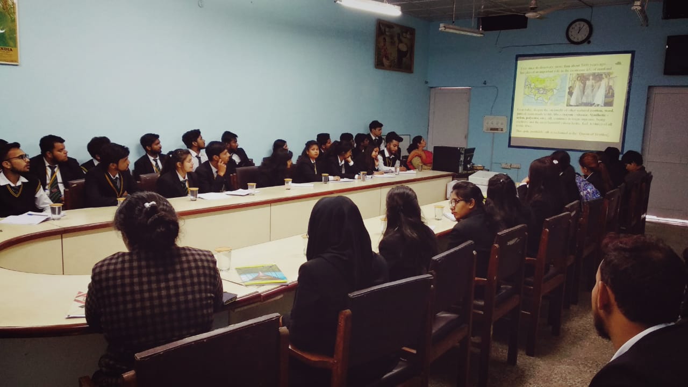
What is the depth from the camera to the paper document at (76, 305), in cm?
186.2
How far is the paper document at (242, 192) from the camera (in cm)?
469.1
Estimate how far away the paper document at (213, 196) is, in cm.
446.1
